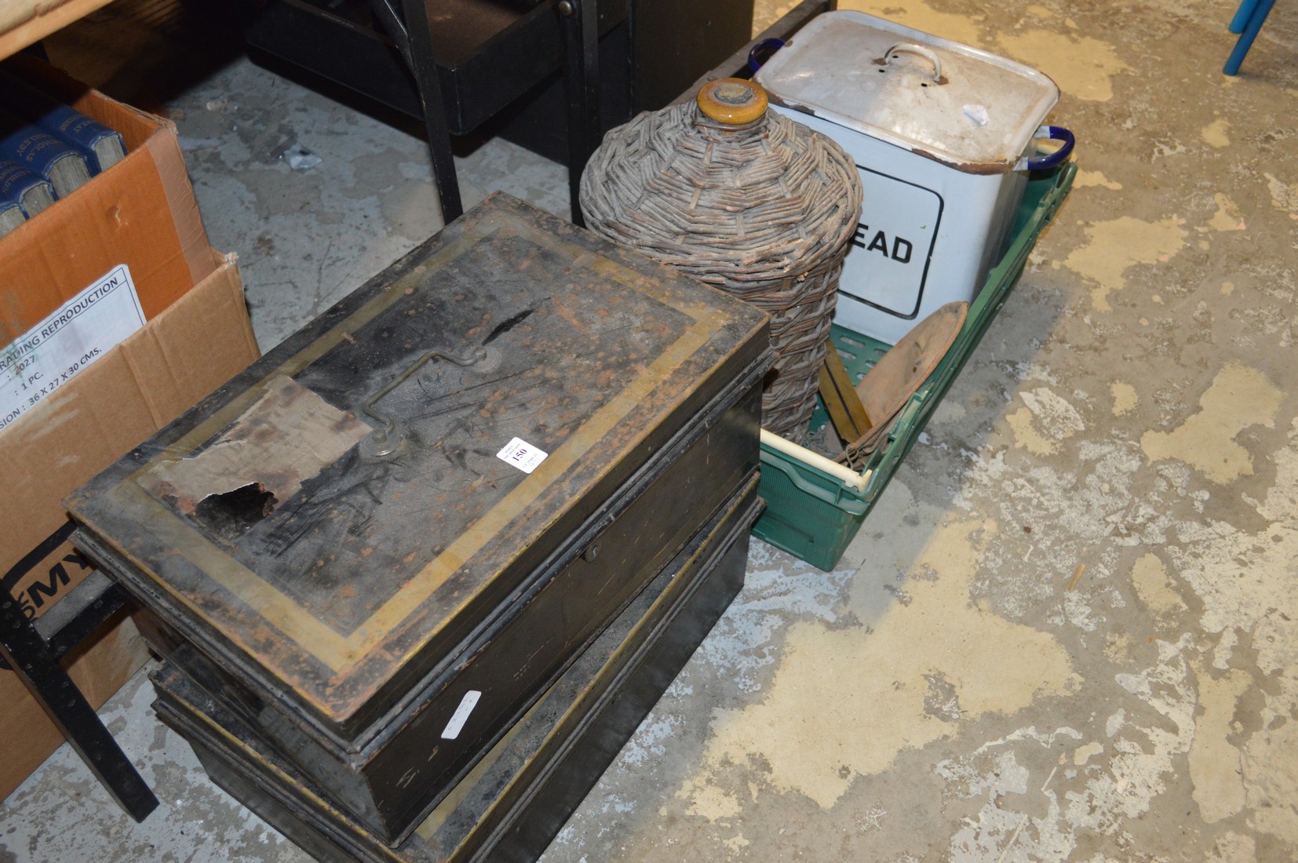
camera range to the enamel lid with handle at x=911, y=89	5.2 ft.
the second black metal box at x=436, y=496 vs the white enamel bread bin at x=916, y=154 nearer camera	The second black metal box.
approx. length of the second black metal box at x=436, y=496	1.7 ft.
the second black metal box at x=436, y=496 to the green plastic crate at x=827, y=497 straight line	1.5 ft.
